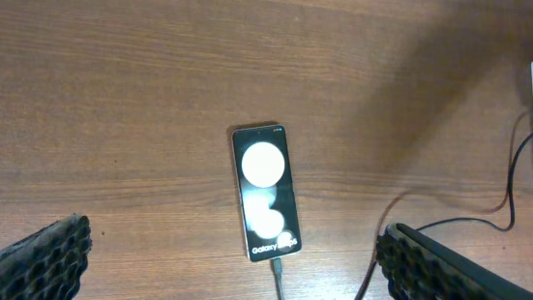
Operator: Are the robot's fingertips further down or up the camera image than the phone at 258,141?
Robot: Down.
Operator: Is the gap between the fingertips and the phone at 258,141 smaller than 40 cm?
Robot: Yes.
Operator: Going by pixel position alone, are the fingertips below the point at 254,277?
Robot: No.
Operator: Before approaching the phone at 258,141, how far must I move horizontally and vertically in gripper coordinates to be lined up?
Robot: 2.2 cm right, then 12.3 cm down.
